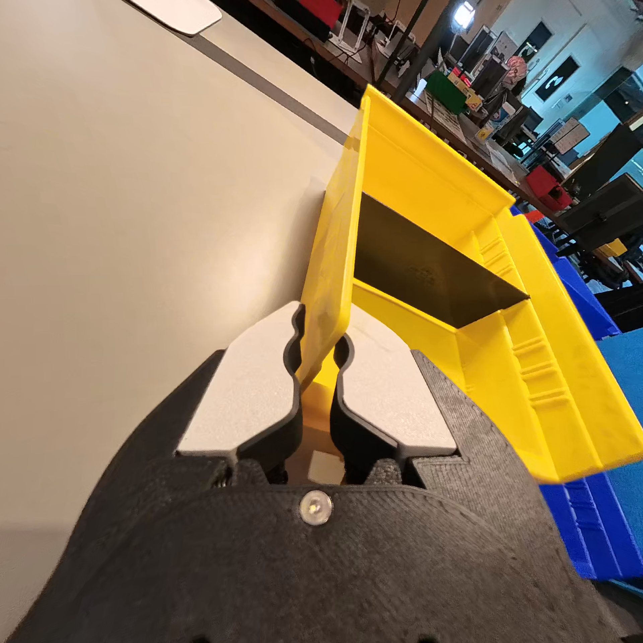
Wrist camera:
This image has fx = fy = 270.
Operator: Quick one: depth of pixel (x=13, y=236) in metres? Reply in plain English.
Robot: Roughly 0.147 meters.
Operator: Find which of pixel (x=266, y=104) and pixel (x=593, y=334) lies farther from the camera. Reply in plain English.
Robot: My answer is pixel (x=593, y=334).
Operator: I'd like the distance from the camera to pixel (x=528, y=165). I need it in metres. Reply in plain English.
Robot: The camera is 3.884 meters from pixel (x=528, y=165).
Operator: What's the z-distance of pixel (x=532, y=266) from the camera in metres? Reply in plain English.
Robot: I'd say 0.261 meters.
